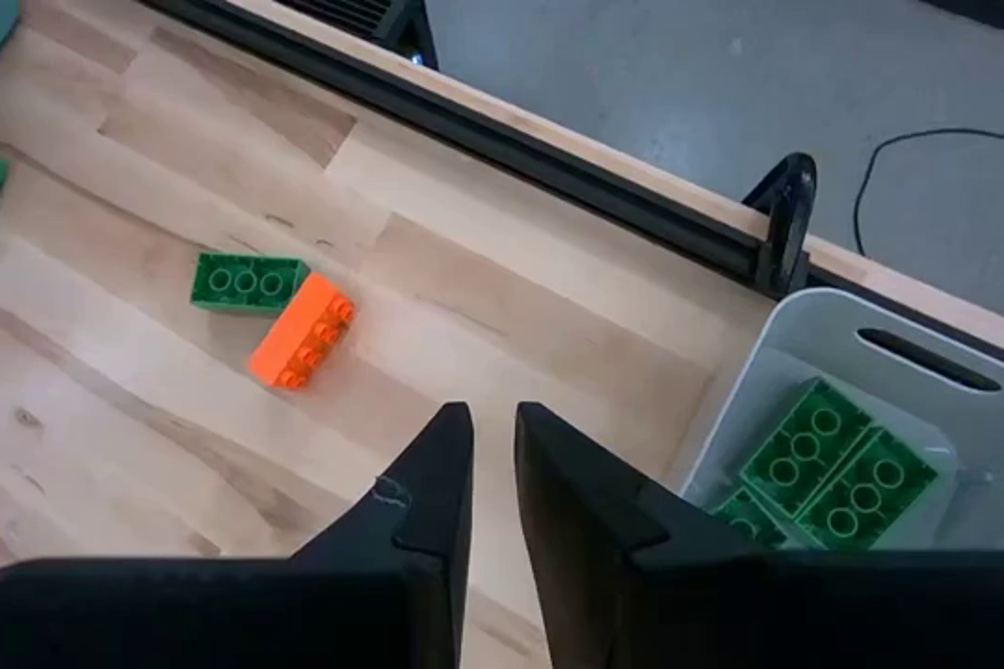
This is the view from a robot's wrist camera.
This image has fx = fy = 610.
the orange block @ (311, 324) range from camera:
32.9 centimetres
the orange block @ (311, 324) est. width:
3.4 centimetres
